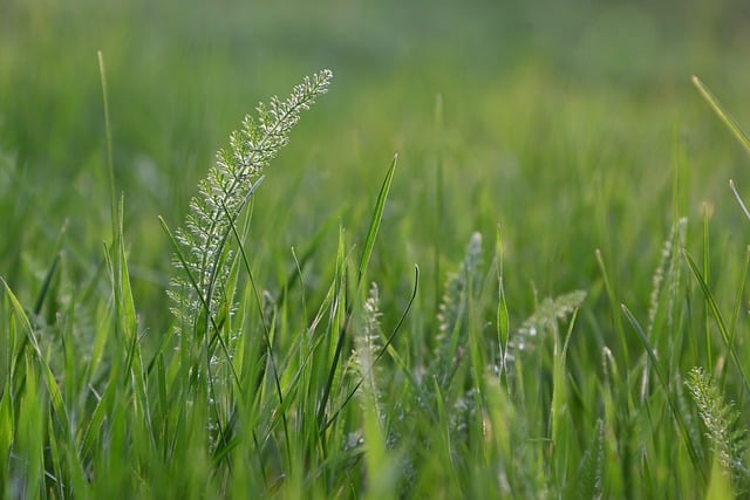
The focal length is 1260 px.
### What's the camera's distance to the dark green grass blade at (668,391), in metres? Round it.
0.41 m.

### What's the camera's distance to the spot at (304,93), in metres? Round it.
0.38 m.

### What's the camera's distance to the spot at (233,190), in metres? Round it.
0.39 m.

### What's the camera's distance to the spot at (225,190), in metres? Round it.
0.39 m.

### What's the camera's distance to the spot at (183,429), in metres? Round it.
0.38 m.

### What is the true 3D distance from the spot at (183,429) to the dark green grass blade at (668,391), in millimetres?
157 mm.

